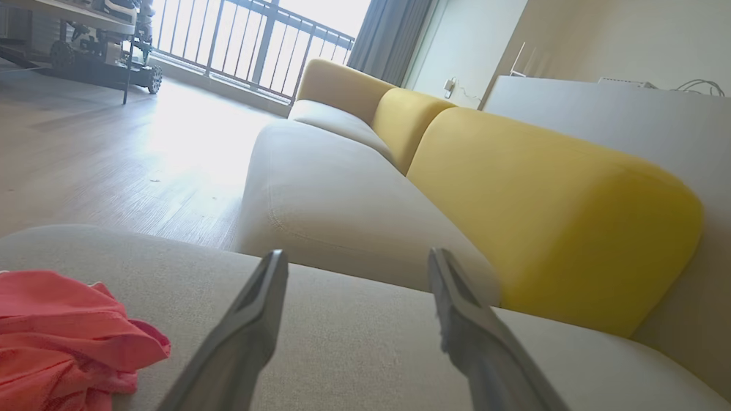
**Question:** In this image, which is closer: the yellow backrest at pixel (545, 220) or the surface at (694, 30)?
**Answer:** The yellow backrest at pixel (545, 220) sits closer.

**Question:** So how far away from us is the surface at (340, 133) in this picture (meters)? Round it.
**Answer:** Maybe 1.79 m.

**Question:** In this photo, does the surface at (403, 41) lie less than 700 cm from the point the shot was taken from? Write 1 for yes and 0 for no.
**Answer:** 1

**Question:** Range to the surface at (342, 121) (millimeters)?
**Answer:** Approximately 2002 mm.

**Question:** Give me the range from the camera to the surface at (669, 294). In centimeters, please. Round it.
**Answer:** Depth: 77 cm.

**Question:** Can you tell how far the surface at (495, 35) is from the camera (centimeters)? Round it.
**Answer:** I'd estimate 186 cm.

